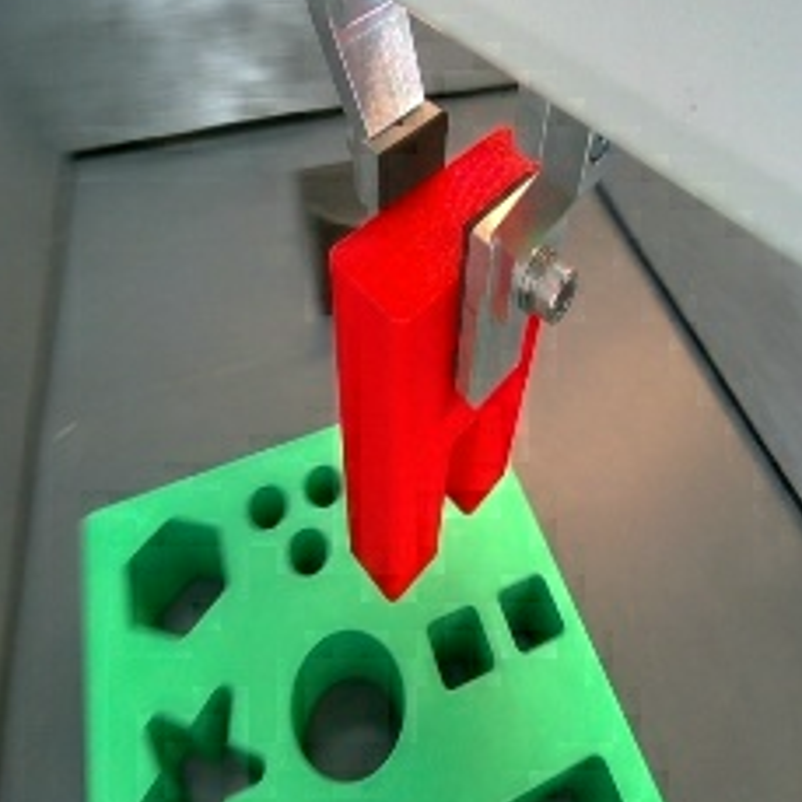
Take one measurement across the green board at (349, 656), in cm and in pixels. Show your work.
True size ~ 24.1 cm
Edges: (89, 656), (593, 656)
Size in the image = 593 - 89 = 504 px
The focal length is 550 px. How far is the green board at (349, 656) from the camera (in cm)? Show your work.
Distance from the camera = focal length * true size / size in the image = 550 * 24.1 / 504 = 26.3 cm
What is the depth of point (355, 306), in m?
0.12
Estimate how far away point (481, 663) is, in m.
0.28
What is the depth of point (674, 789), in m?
0.28
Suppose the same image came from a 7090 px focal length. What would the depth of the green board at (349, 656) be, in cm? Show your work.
Distance from the camera = focal length * true size / size in the image = 7090 * 24.1 / 504 = 339.0 cm
